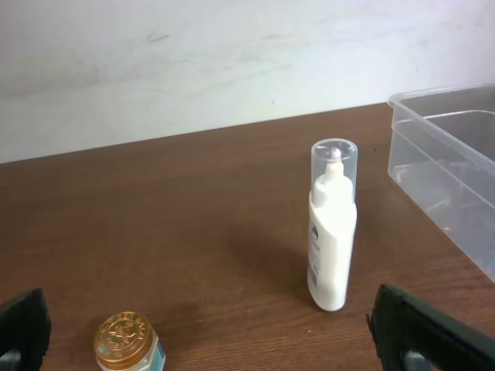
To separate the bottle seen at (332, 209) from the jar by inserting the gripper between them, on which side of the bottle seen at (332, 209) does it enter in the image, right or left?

Left

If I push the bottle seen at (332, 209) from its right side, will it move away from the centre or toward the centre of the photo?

Toward the centre

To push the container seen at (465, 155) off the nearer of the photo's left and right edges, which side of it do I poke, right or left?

Left

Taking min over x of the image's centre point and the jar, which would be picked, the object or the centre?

The object

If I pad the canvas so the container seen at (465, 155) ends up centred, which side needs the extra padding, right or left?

Right

